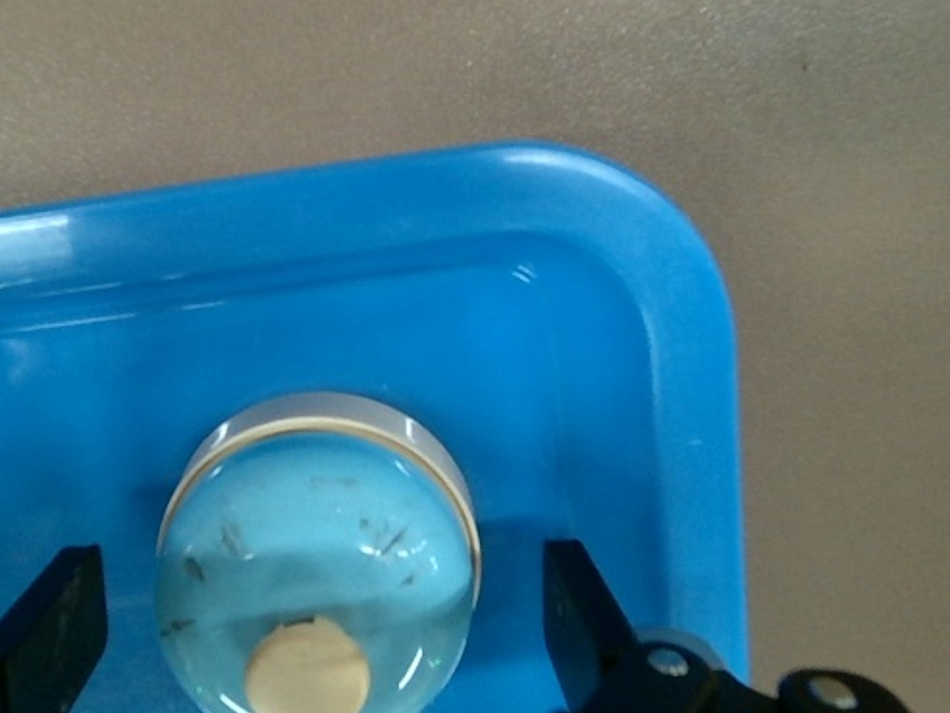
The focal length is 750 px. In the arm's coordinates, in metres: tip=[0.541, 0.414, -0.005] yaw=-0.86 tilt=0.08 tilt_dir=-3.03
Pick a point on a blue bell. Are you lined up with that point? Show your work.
Blue bell: at (318, 559)
Going straight down, the gripper lands at: (323, 555)
Error right in the picture ≈ 0.003 m
Error up in the picture ≈ 0.021 m
Picture right, in the arm's axes = (cos(yaw), sin(yaw)) = (cos(-0.86), sin(-0.86)) = (0.652, -0.758)
Picture up, in the arm's axes = (-sin(yaw), cos(yaw)) = (0.758, 0.652)
Move = error right * picture right + error up * picture up = 0.003 * (0.652, -0.758) + 0.021 * (0.758, 0.652) = (0.018, 0.011) m
Target = tip + move = (0.541, 0.414) + (0.018, 0.011) = (0.559, 0.425) m
Distance to move = sqrt(0.018^2 + 0.011^2) = 0.021 m
Lined up (within 0.02 m)? 0.021 >= 0.02, so no
